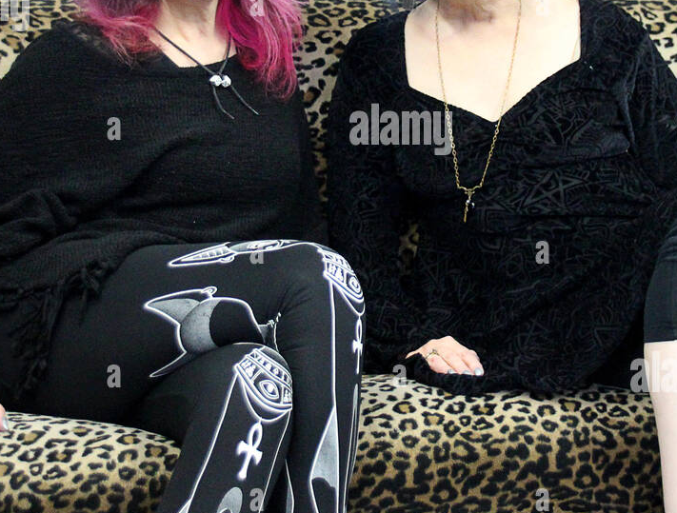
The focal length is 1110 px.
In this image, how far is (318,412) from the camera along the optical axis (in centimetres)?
132

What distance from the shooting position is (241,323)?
1.37m

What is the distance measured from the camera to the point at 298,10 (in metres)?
1.79

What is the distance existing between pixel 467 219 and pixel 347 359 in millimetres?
438

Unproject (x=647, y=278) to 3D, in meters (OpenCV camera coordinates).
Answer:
(0.42, 0.03, 1.50)

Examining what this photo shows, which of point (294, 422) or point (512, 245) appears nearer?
point (294, 422)

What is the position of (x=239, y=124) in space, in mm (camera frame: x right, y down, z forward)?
(-144, -193, 1624)

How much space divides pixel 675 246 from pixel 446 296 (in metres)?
0.41

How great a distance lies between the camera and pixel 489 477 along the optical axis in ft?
4.88

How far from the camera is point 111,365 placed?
4.59ft

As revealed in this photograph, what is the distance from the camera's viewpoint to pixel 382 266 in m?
1.71

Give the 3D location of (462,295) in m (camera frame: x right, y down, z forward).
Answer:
(0.19, 0.06, 1.72)

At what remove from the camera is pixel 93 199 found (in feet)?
5.09

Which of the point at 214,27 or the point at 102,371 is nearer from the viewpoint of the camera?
the point at 102,371

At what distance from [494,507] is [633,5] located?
3.17 feet

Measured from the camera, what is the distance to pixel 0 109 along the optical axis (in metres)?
1.59

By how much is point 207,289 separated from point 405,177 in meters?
0.46

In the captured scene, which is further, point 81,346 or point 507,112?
point 507,112

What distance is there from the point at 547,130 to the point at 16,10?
93 cm

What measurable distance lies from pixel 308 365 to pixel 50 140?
0.53 metres

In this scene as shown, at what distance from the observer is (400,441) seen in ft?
4.84
